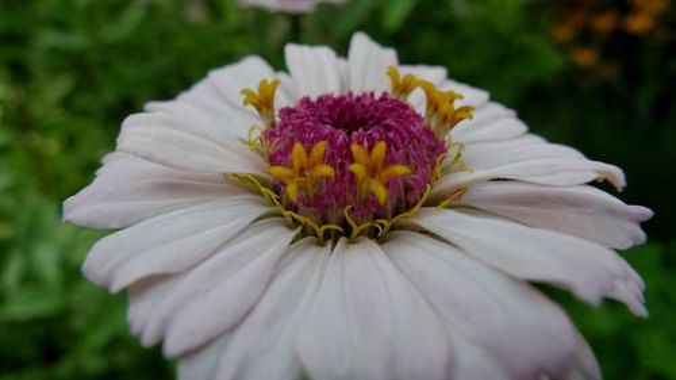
1. The white petal at <538, 254> — depth, in centimetres? Roughly is fine. Leave out the unit.
11
2. The point at <465, 325> is it farther from camera than the magenta disc floret at <340, 153>?
no
3. Find the real distance, not the image one, between the magenta disc floret at <340, 153> and the white petal at <538, 254>. Give it in centimetres. Roughly is fine. Leave out the unit.
3
4. Taking depth into account, what's the distance between the point at <275, 217> and the star-shaped yellow floret at <303, 171>, in centimetres? Roughly is fine. Leave out the unit.
1
5. I want to know how far the star-shaped yellow floret at <303, 171> is from the camera. Give it in centimetres. Roughly is fine. Leave out the unit.
13
6. what is distance of the point at <177, 227> to the camera
Give it in centimetres. Roughly is fine. Leave out the unit.
12
